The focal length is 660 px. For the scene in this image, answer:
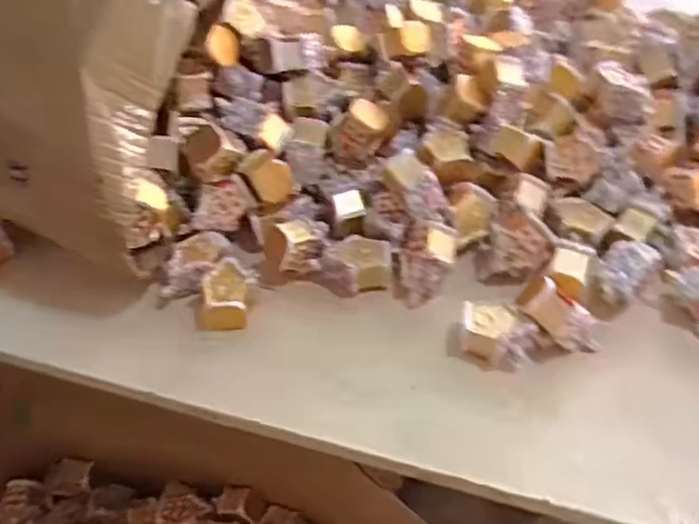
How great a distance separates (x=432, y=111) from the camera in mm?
944

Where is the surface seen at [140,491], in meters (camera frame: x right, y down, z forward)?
(-0.373, 0.410, 1.196)

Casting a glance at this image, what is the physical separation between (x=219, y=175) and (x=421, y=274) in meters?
0.290

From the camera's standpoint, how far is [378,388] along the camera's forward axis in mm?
756

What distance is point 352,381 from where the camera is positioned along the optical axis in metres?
0.766

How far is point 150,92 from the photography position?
2.429 feet

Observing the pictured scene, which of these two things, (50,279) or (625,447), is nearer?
(625,447)

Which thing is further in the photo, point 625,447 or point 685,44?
point 685,44

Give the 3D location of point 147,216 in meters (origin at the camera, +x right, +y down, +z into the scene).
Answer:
(-0.225, -0.050, 0.742)

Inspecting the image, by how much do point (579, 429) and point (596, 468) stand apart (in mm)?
40

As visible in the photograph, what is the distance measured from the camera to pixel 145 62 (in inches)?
28.71

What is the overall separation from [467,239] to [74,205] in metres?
0.552

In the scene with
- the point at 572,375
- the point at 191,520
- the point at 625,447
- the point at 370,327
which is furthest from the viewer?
the point at 191,520

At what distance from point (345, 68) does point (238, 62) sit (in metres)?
0.180

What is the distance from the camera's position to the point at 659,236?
2.754ft

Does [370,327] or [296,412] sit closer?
[296,412]

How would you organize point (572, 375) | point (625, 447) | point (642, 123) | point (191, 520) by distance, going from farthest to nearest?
point (191, 520) > point (642, 123) > point (572, 375) > point (625, 447)

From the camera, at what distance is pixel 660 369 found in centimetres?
72.4

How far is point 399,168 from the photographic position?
0.821 m

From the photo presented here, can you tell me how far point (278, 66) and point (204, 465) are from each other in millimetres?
794

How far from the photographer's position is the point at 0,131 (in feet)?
2.832

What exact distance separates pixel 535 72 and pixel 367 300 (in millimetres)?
389

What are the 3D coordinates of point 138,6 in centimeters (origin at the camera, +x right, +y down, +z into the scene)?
(-22.4, -27.2, 70.9)
